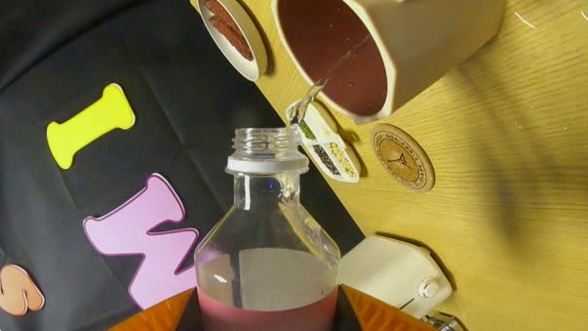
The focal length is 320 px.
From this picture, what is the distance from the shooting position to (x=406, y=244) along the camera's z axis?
0.47 m

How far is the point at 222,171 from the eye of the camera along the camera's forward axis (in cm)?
76.4

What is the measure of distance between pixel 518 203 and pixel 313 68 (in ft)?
0.73

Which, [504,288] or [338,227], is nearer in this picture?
[504,288]

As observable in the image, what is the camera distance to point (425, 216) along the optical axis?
400 millimetres

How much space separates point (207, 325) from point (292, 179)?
0.268ft

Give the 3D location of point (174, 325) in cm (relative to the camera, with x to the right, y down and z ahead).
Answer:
(-4.6, 7.2, 10.4)

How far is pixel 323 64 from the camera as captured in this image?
0.17 meters

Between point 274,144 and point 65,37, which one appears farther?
point 65,37

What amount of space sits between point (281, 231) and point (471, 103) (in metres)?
0.20

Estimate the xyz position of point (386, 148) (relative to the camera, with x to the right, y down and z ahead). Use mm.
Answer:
(113, -23, 378)

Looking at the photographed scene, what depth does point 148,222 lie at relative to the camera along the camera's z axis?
73.3 centimetres

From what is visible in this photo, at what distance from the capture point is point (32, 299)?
0.67 metres

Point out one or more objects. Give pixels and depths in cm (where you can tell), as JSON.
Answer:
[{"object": "wooden table", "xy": [567, 167]}, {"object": "tilted bottle", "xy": [266, 266], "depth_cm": 11.0}, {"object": "round coaster", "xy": [401, 158], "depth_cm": 36.1}, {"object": "cup", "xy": [386, 30], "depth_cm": 9.2}]

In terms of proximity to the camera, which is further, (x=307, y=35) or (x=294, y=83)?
(x=294, y=83)

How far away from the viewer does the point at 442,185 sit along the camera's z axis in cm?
32.6

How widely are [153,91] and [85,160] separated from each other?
29.4 centimetres

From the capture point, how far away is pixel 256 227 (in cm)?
11.6
